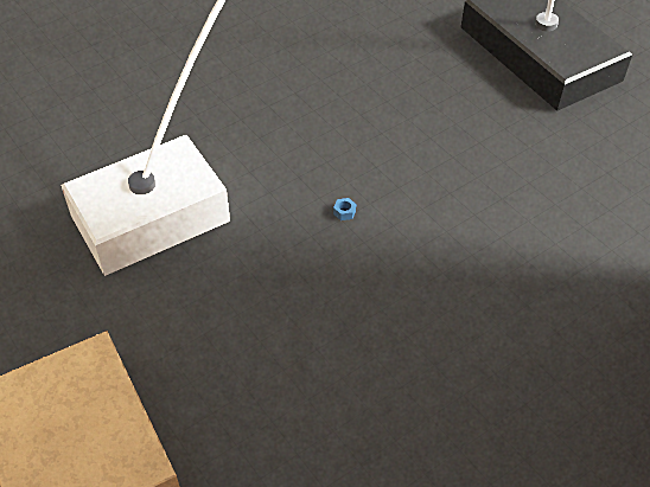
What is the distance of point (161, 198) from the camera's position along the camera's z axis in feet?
1.755

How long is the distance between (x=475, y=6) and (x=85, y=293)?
0.358 metres

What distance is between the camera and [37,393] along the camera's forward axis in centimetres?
45.0

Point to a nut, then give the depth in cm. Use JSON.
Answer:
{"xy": [344, 205], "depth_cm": 57.3}

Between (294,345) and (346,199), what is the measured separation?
11.3cm

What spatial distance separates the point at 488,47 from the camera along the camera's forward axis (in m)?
0.673

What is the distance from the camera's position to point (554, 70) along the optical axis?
0.620 m

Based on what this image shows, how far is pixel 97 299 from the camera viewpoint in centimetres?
52.7

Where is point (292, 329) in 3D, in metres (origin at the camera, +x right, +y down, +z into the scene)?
(-0.019, 0.051, 0.514)

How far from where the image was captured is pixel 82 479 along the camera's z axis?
0.420 m

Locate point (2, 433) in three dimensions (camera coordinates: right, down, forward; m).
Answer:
(-0.164, 0.096, 0.435)

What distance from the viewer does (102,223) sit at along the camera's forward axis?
1.712ft

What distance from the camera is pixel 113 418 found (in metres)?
0.441

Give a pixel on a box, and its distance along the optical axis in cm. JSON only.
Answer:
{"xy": [72, 449], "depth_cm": 43.0}
